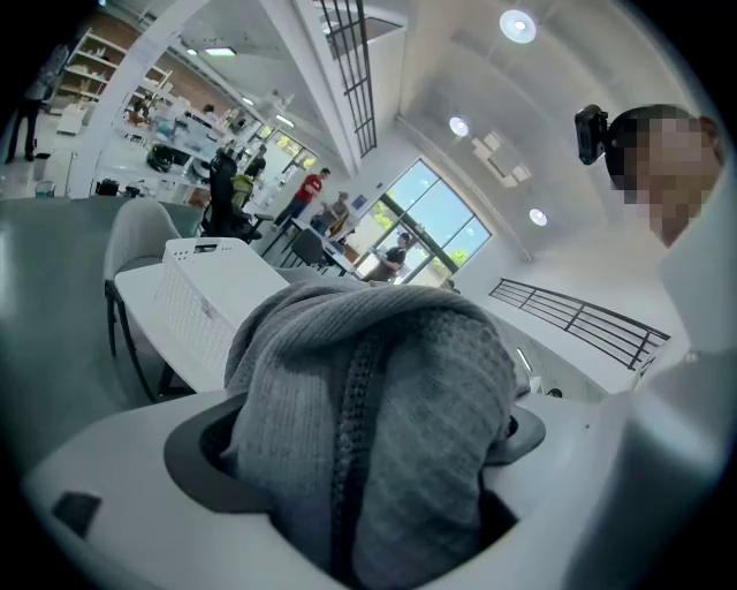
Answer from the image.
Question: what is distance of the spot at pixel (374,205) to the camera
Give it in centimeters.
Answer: 531.7

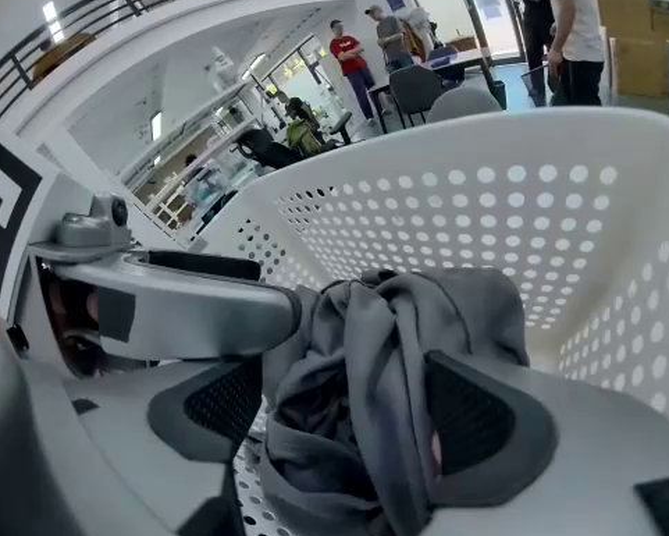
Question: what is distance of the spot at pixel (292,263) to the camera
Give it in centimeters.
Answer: 29.8

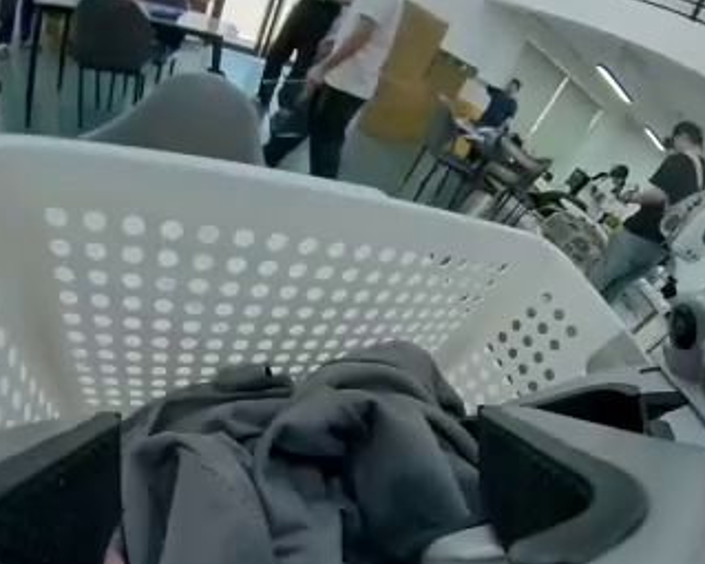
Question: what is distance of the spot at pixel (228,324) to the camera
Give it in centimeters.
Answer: 18.7

